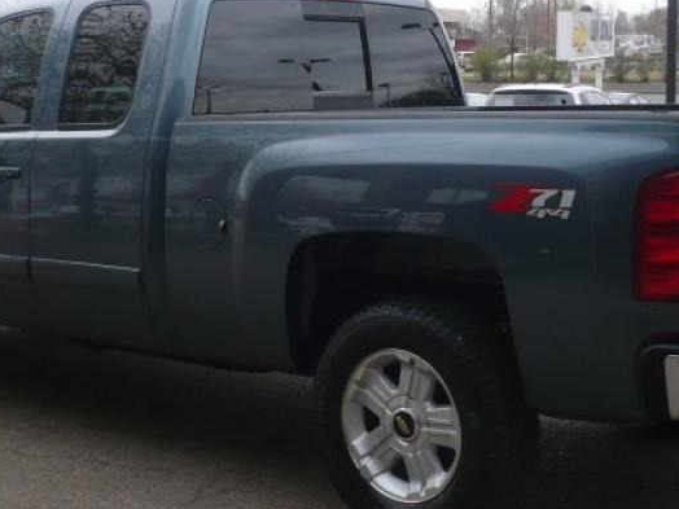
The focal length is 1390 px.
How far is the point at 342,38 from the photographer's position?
6250 millimetres

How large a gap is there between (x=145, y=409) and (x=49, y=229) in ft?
4.08

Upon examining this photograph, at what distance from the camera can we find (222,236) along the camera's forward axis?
5.20m

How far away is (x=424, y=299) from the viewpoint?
4763 mm

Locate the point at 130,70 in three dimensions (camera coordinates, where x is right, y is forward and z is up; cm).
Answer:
(-87, 576, 76)

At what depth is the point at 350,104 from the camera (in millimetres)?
6162

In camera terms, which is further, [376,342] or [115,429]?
[115,429]

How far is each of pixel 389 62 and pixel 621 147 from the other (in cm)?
245

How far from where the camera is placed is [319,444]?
564 centimetres

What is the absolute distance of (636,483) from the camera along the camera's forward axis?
5.50 metres

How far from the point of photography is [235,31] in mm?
5812

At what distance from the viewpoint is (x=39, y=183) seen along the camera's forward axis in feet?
19.5

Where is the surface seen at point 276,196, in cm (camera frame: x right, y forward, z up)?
(-23, 500, 21)

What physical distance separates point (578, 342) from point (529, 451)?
1.73 feet

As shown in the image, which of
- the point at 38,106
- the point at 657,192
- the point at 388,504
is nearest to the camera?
the point at 657,192

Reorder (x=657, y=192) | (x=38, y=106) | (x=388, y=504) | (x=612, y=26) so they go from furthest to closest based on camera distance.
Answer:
(x=612, y=26), (x=38, y=106), (x=388, y=504), (x=657, y=192)

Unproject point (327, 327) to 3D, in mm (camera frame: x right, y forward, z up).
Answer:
(-46, 5270, -275)

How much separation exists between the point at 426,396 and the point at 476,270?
1.52 ft

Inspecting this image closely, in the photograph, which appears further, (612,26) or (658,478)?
(612,26)

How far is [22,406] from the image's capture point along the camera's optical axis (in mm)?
6867

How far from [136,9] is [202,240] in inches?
46.3

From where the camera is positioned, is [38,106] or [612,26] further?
[612,26]

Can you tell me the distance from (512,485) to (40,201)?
2500 millimetres
